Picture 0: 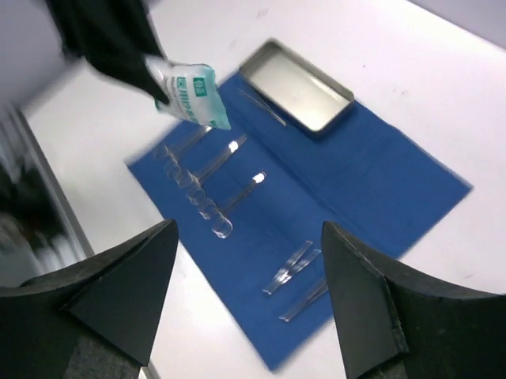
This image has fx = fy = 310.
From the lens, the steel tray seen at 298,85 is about 21 inches away.
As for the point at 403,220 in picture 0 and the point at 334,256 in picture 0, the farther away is the point at 403,220 in picture 0.
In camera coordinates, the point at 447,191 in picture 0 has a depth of 16 inches.
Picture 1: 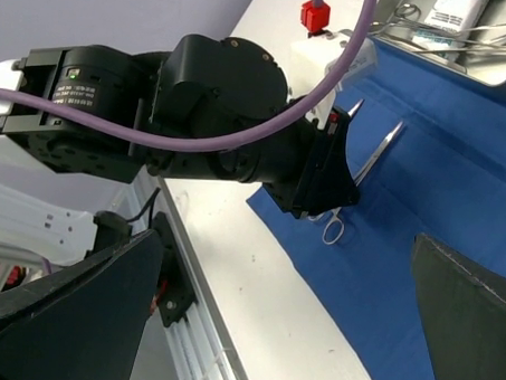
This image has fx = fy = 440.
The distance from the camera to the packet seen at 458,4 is 15 inches.
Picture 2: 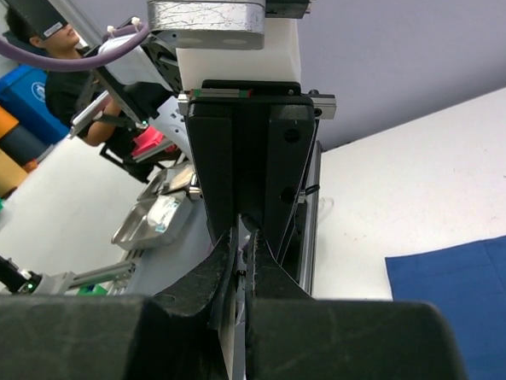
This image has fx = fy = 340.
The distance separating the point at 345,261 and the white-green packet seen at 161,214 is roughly 20 inches.
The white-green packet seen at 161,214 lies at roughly 34 inches from the camera.
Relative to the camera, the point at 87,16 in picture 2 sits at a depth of 27 inches.
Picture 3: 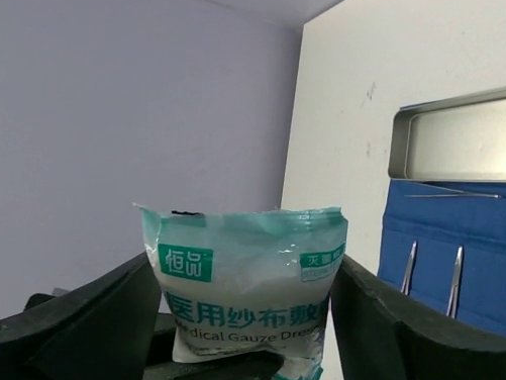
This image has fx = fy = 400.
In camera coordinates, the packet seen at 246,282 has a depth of 4 inches.
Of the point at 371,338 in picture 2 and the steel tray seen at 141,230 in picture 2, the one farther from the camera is the steel tray seen at 141,230 in picture 2.
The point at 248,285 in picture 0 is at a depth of 17 inches.
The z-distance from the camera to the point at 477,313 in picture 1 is 3 inches.
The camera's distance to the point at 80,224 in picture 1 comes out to 22 inches.
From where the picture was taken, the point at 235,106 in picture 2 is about 6 inches away.
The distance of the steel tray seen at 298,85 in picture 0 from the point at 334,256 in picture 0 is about 18 inches.
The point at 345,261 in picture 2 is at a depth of 21 inches.
